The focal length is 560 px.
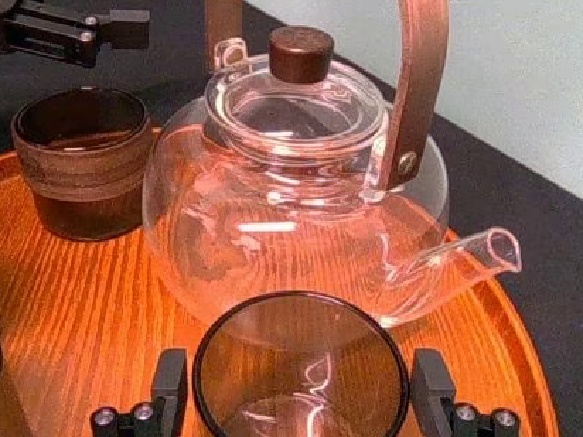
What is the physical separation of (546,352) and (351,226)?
0.400 feet

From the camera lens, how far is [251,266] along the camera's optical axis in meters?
0.226

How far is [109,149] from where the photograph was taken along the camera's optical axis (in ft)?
0.891

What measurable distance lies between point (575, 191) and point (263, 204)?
25.6 cm

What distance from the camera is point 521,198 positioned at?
0.360m

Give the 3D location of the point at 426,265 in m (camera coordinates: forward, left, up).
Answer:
(0.219, -0.053, -0.018)

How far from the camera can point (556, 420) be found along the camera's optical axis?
0.236 metres

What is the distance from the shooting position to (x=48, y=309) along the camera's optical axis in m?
0.263

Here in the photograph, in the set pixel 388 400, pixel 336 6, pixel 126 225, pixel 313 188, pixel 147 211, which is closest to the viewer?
pixel 388 400

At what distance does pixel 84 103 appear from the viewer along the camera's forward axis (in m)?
0.318

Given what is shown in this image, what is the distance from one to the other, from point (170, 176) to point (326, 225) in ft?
0.248

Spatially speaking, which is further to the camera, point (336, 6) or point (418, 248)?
point (336, 6)

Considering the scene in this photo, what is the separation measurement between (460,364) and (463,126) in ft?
0.791

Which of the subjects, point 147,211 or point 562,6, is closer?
point 147,211

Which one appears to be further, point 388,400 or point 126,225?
point 126,225

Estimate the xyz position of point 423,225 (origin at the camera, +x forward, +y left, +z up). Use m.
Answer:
(0.227, -0.053, -0.003)

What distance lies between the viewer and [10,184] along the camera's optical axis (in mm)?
337

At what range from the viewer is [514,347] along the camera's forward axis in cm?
25.2

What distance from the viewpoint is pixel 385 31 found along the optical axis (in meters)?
0.479

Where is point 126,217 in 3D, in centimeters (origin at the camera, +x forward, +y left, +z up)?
(30.0, 8.9, 0.1)

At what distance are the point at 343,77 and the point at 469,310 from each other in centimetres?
12.9

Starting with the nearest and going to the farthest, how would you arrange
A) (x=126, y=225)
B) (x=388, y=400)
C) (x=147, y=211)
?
(x=388, y=400), (x=147, y=211), (x=126, y=225)
